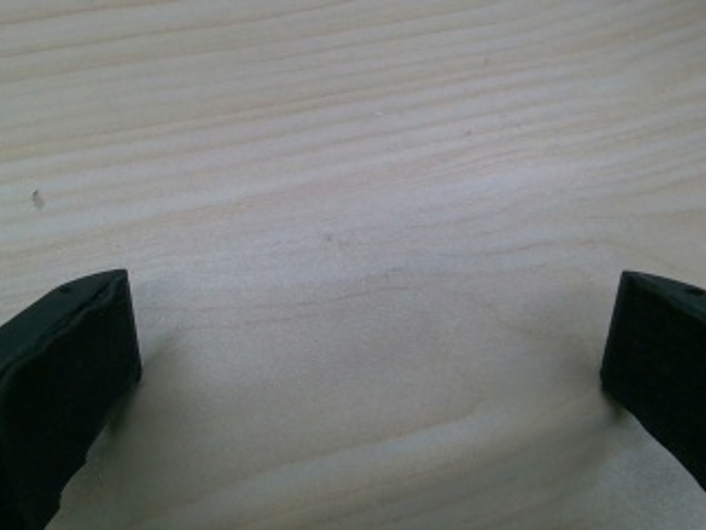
Prompt: please estimate depth for pixel (376, 244)
I need it in meters.
Response: 0.111

Prompt: Give me the depth of pixel (279, 372). I need it in meters.
Response: 0.097

Prompt: Find the distance between pixel (261, 495) and the camera. I need it in meters.
Response: 0.086

Prompt: Work out how far pixel (462, 495) is from the camera's viewpoint. I need it in meters.
Response: 0.088

Prompt: Can you measure pixel (76, 149) to pixel (462, 495)? I need it in meters.
Response: 0.121

Prompt: What's the depth to pixel (76, 149)? I need it in meters.
Response: 0.119

Prompt: What is the Euclidean distance between pixel (261, 495) and pixel (204, 321)? I need it in meters.
Response: 0.036

Prompt: How far from the camera would you say pixel (204, 321) is? I need it in meters.
Response: 0.100

